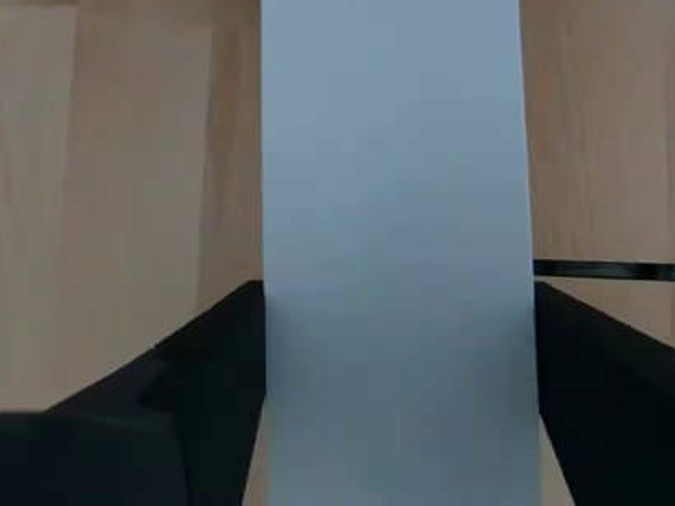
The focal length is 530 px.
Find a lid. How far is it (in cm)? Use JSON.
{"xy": [390, 162], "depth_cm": 9.9}
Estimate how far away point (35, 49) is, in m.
0.17
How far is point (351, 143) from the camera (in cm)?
10.0
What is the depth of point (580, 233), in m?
0.15
